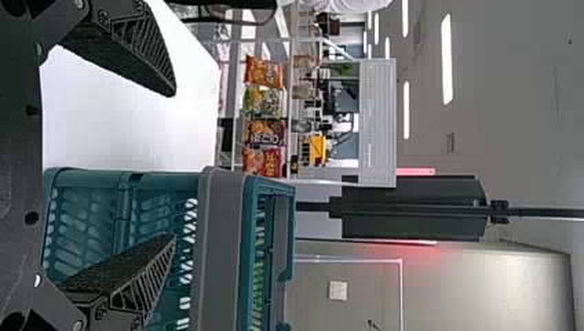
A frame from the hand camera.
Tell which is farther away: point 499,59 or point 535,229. Point 499,59
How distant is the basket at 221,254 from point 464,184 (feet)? Approx. 5.2 feet
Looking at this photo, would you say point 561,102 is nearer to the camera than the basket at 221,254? No
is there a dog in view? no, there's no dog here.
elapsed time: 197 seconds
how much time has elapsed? 197 seconds
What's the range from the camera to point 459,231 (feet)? Approx. 4.9 feet
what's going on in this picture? a sideways view from a gripper shows a teal and grey basket by a white surface, with colorful snack packets on a shelf and a room with ceiling lights behind.
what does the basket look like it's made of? plastic
